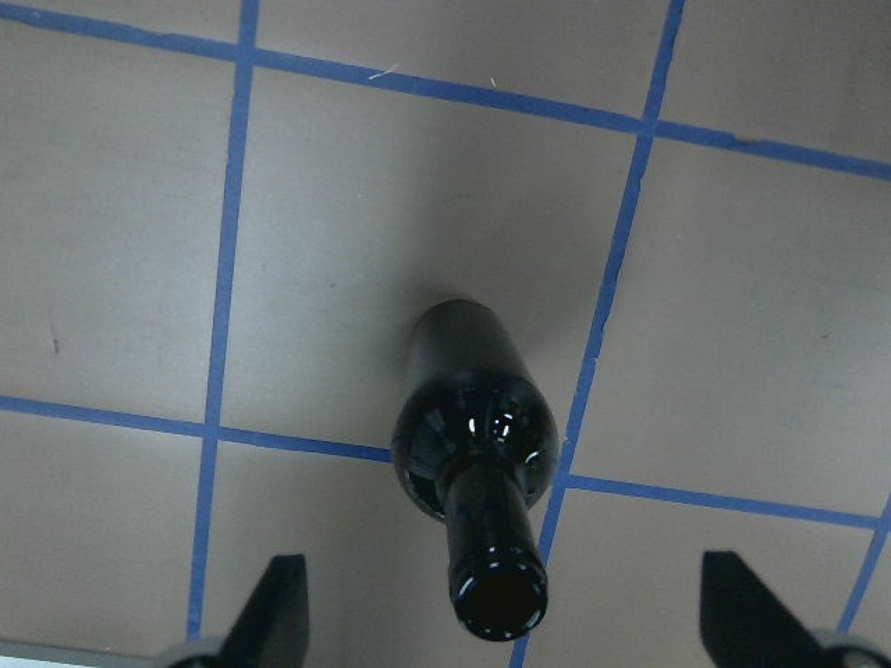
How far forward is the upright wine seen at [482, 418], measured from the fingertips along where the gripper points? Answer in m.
I'd say 0.098 m.
